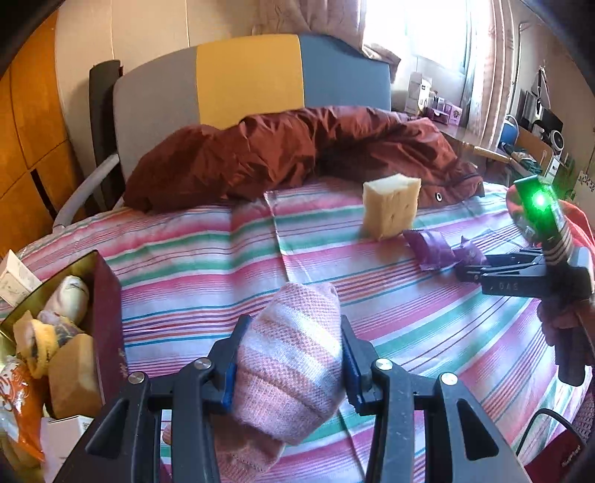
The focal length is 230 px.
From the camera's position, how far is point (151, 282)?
21.2 cm

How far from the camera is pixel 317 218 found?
28.1cm

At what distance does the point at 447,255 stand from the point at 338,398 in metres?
0.214

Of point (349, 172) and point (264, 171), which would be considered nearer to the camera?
point (264, 171)

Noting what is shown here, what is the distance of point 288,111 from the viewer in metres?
0.274

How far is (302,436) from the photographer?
0.074m

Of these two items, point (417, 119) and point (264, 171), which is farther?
point (417, 119)

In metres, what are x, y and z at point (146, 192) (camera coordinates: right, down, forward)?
(-0.210, -0.097, 0.271)

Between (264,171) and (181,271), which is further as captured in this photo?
(264,171)

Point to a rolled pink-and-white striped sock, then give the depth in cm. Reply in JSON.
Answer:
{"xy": [290, 356], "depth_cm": 8.2}

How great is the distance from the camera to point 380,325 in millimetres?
184

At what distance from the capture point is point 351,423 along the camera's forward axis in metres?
0.127

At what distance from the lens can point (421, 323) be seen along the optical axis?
0.184 meters

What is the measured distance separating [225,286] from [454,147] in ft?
3.146

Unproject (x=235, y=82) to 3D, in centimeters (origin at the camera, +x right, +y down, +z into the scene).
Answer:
(-19.5, -61.2, 59.9)

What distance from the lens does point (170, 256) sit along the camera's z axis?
0.236 metres

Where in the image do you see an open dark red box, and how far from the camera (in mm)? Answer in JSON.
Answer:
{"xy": [108, 319], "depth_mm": 147}

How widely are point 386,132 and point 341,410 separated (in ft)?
1.252

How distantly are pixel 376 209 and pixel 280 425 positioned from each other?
0.214 m
